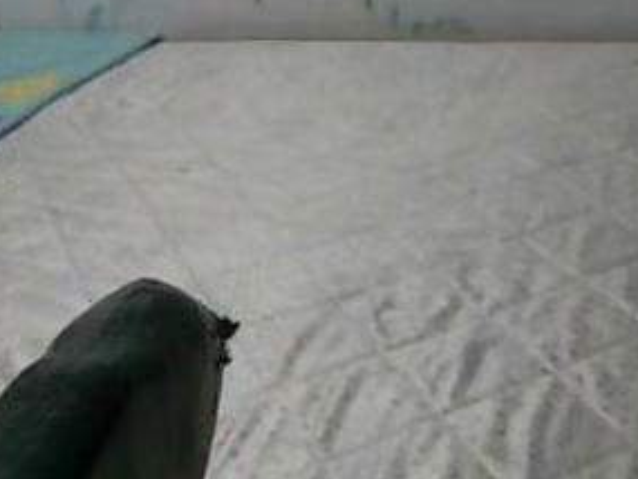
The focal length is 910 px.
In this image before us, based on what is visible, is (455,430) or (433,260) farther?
(433,260)

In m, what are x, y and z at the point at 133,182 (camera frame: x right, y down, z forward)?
(-0.205, -0.062, 1.076)

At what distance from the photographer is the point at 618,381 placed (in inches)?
25.33

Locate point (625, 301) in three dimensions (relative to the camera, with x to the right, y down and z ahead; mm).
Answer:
(250, 51, 721)

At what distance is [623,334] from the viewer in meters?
0.686

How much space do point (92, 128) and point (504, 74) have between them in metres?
0.535

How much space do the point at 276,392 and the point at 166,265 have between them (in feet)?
0.796

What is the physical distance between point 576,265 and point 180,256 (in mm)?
381

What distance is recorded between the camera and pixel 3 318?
2.872ft

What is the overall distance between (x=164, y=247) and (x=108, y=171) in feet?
0.738

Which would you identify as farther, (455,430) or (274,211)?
(274,211)

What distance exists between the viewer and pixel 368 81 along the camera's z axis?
1.225m

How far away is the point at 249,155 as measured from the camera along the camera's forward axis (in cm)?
108.9

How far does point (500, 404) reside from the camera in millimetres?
649

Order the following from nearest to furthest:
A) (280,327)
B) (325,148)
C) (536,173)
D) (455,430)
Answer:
(455,430), (280,327), (536,173), (325,148)

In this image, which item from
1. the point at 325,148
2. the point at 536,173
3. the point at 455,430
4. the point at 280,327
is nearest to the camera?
the point at 455,430

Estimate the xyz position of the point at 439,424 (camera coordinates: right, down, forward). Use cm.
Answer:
(8.6, 13.3, 64.3)

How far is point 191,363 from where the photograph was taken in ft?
0.304

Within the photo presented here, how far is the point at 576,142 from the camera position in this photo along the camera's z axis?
3.194ft

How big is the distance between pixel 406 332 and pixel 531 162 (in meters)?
0.305

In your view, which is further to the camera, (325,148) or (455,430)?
(325,148)

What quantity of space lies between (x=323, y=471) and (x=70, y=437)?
575 millimetres

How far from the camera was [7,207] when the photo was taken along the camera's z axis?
1.082 m
